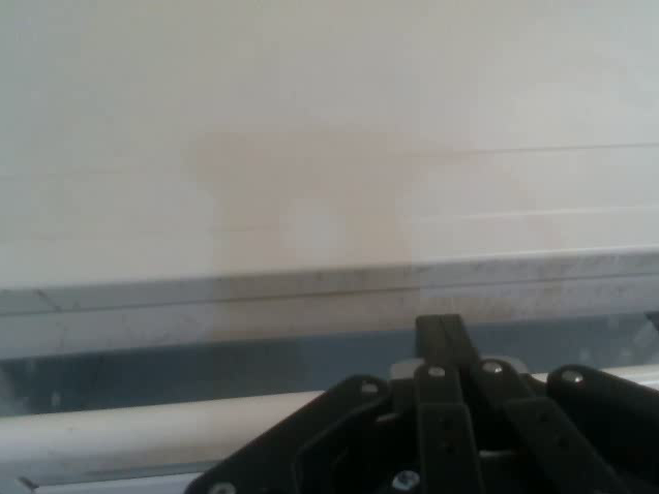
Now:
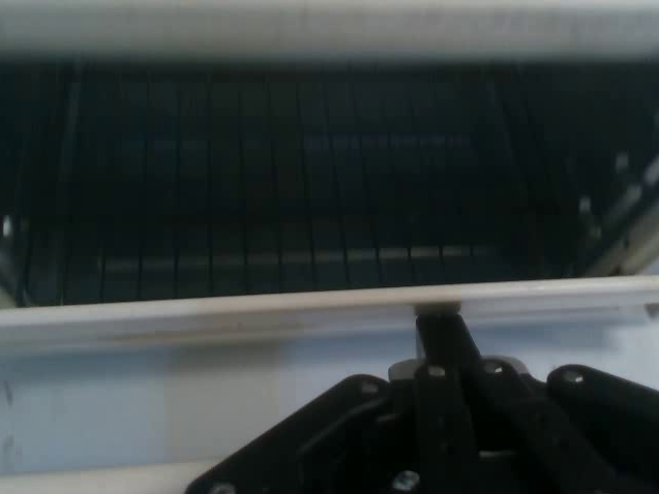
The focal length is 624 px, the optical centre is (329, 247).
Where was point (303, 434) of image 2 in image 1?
on the gripper
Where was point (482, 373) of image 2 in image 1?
on the gripper
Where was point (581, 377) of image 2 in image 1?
on the gripper
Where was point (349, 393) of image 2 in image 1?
on the gripper
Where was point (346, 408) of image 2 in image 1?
on the gripper
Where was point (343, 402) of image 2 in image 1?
on the gripper
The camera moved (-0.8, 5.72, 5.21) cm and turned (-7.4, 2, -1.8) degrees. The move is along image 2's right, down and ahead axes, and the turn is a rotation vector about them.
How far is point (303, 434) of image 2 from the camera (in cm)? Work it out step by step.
In image 1: it moves with the camera, so can't triangulate
Depth ~ 11.5 cm
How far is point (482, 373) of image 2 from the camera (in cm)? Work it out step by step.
In image 1: it moves with the camera, so can't triangulate
Depth ~ 13.4 cm
